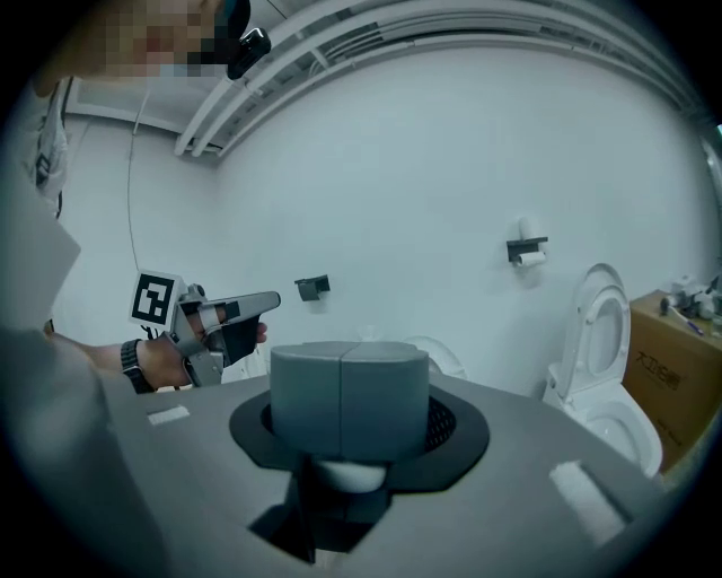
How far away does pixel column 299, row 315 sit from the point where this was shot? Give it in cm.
113.3 centimeters
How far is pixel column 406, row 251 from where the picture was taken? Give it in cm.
81.5 centimeters
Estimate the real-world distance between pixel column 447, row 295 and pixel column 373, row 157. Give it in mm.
810 millimeters
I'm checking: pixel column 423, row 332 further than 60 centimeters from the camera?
Yes
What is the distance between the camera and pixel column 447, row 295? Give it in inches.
30.6 inches
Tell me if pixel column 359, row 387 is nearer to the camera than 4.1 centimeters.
No
